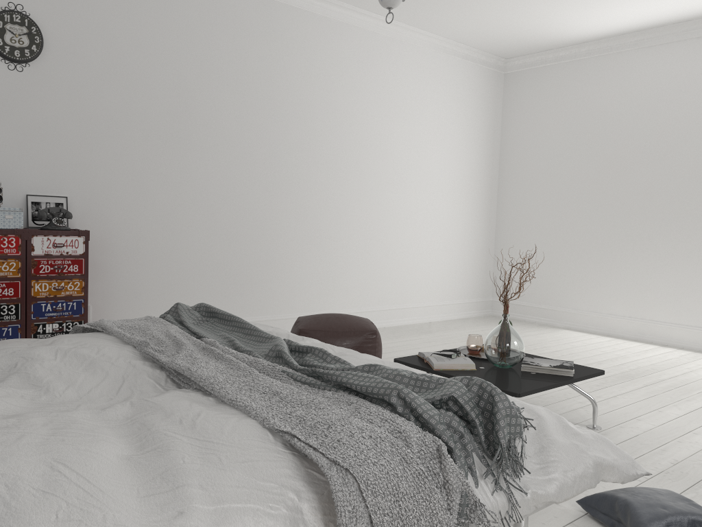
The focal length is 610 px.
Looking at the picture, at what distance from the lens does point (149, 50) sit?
14.6 feet

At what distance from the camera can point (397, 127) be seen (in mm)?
6156

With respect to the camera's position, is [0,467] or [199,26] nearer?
[0,467]

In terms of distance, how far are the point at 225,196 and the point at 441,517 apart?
3.99m

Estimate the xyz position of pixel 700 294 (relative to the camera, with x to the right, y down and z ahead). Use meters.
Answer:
(3.24, 0.28, 5.63)

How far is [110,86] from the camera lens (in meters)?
4.30

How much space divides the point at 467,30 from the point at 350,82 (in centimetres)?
140

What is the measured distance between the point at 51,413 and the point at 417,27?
5523mm

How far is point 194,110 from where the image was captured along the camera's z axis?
186 inches

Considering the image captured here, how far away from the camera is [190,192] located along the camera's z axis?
187 inches

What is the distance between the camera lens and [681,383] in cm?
434

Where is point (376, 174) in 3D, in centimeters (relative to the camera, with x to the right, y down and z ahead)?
(25, -88, 602)

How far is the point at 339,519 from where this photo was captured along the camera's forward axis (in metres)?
1.19

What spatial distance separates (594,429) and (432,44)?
4470 mm

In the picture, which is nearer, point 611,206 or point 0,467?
point 0,467

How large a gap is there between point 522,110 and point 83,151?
4878 mm

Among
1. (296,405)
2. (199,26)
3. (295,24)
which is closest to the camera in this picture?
(296,405)

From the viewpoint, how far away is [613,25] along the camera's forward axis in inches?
228

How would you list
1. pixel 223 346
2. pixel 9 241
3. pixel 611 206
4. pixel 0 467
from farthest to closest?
pixel 611 206 → pixel 9 241 → pixel 223 346 → pixel 0 467

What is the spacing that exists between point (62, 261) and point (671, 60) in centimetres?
560

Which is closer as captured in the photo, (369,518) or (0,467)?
(0,467)

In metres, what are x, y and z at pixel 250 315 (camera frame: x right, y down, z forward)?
(-0.86, 0.45, 5.20)

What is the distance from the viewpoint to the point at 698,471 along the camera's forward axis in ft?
9.00
